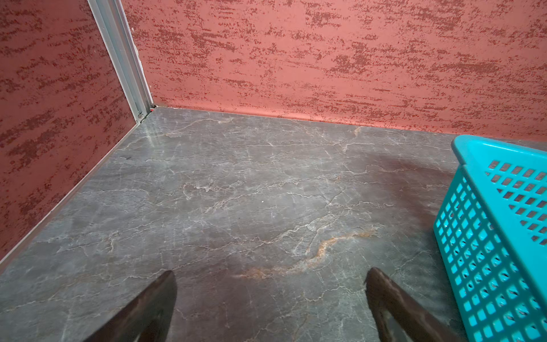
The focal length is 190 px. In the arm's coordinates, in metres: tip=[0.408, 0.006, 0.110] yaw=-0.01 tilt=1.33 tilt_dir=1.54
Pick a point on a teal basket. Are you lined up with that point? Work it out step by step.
Teal basket: at (496, 286)
Going straight down, the gripper lands at: (260, 330)
Error right in the picture ≈ 0.182 m
Error up in the picture ≈ 0.019 m
Picture right, in the arm's axes = (cos(yaw), sin(yaw)) = (cos(-0.01), sin(-0.01)) = (1.000, -0.010)
Picture up, in the arm's axes = (-sin(yaw), cos(yaw)) = (0.010, 1.000)
Move = error right × picture right + error up × picture up = 0.182 × (1.000, -0.010) + 0.019 × (0.010, 1.000) = (0.182, 0.017) m
Target = tip + move = (0.408, 0.006) + (0.182, 0.017) = (0.590, 0.023) m
Length of the move = √(0.182² + 0.017²) = 0.183 m
Lined up (within 0.02 m)? 0.183 ≥ 0.02, so no
